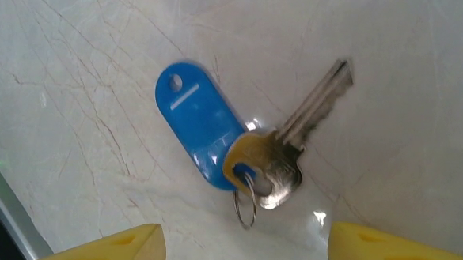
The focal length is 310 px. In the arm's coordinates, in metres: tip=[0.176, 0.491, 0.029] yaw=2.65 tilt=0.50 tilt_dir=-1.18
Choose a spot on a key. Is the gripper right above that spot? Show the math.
Key: pixel (263, 161)
Spot straight below the gripper: (261, 218)
Offset right in the picture ≈ 0.002 m
Offset up in the picture ≈ 0.022 m
Picture right, in the arm's axes = (cos(yaw), sin(yaw)) = (cos(2.65), sin(2.65)) = (-0.882, 0.472)
Picture up, in the arm's axes = (-sin(yaw), cos(yaw)) = (-0.472, -0.882)
Move = offset right * picture right + offset up * picture up = 0.002 * (-0.882, 0.472) + 0.022 * (-0.472, -0.882) = (-0.012, -0.018) m
Target = tip + move = (0.176, 0.491) + (-0.012, -0.018) = (0.164, 0.473) m
Length of the move = sqrt((-0.012)^2 + (-0.018)^2) = 0.022 m
Lined up (within 0.02 m)? 0.022 >= 0.02, so no
